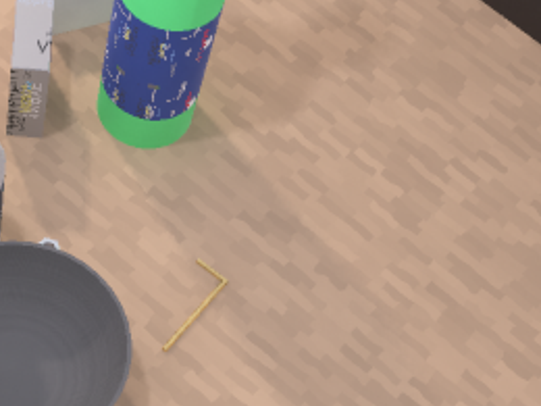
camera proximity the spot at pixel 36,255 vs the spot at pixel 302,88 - the spot at pixel 36,255
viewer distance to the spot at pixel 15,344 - 97.3 cm
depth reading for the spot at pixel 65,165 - 106.0 cm
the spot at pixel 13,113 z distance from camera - 103.7 cm
